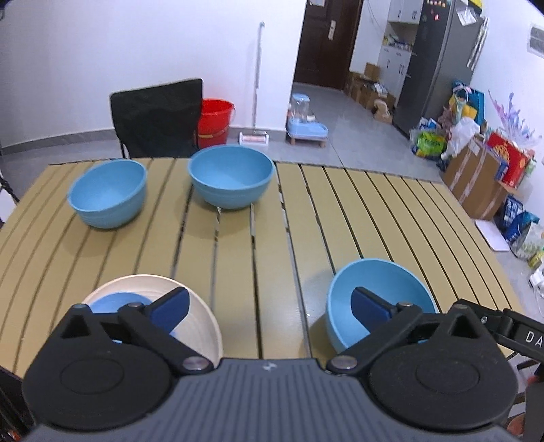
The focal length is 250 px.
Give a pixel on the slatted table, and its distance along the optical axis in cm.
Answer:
(272, 245), 39.8 cm

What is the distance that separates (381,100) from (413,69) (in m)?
0.636

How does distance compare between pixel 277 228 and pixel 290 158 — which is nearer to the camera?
pixel 277 228

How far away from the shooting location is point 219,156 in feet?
1.534

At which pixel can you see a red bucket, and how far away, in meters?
(216, 119), 1.338 meters

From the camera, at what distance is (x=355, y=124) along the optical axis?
7.666 ft

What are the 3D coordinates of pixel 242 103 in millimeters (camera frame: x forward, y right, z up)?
(1539, -198, 819)

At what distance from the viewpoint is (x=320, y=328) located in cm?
30.4

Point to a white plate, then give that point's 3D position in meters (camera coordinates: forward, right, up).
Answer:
[201,326], at (0.274, -0.083, -0.117)

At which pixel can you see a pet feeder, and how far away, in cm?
(306, 126), 170.1 cm

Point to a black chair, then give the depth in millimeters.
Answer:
[156,119], 813 millimeters

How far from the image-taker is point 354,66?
3212 millimetres

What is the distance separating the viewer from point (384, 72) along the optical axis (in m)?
2.961

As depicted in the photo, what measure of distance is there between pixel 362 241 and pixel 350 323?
16.8 cm

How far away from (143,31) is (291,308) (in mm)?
1769

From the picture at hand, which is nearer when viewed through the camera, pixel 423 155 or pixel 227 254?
pixel 227 254

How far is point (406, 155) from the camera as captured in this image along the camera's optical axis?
199.6 cm

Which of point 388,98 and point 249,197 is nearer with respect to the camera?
point 249,197

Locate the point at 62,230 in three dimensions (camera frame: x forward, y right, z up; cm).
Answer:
(35.5, -39.3, -0.6)

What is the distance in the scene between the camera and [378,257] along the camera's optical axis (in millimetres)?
405

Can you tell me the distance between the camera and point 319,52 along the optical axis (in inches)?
120.52

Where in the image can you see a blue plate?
[116, 306]

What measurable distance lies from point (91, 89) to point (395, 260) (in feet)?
6.807
